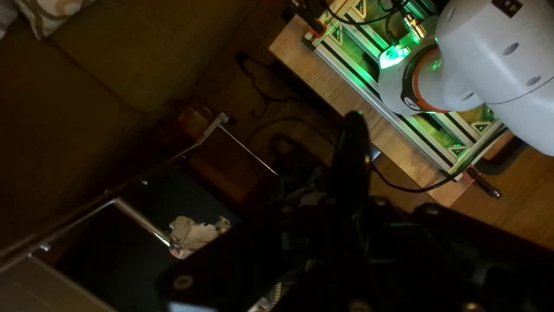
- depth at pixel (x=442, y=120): 75.2 centimeters
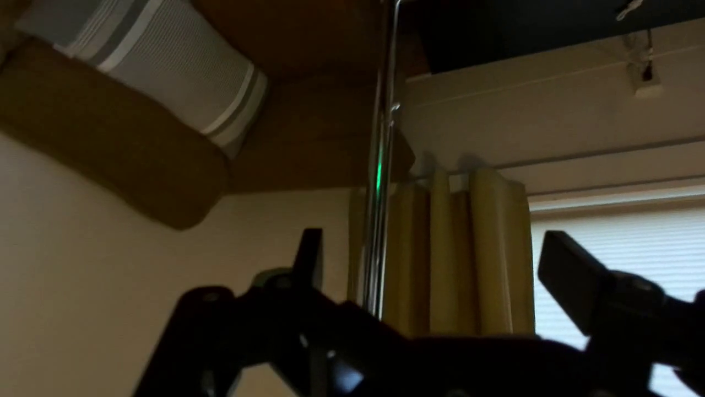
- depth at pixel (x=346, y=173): 123.3 centimeters
